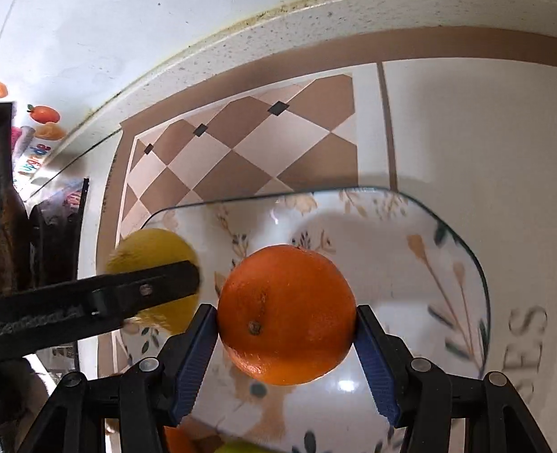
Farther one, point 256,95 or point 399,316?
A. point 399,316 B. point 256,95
B
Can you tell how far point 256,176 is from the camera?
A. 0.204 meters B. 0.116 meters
A
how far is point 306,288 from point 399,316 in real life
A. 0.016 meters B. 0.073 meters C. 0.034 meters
B
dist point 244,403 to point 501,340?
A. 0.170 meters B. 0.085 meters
A
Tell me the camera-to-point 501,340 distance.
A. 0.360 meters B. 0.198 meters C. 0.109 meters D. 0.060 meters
C
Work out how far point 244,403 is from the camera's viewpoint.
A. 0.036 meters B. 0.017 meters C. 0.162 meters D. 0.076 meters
C
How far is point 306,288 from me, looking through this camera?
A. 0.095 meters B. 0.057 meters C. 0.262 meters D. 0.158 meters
A
